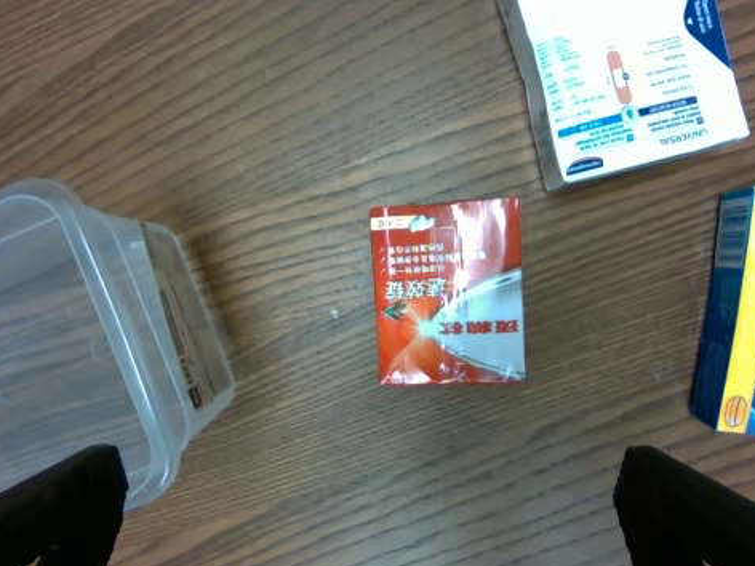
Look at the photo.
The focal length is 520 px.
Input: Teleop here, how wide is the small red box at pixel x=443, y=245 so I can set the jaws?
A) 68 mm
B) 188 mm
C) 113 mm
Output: A)
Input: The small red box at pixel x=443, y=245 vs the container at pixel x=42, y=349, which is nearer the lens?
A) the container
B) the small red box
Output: B)
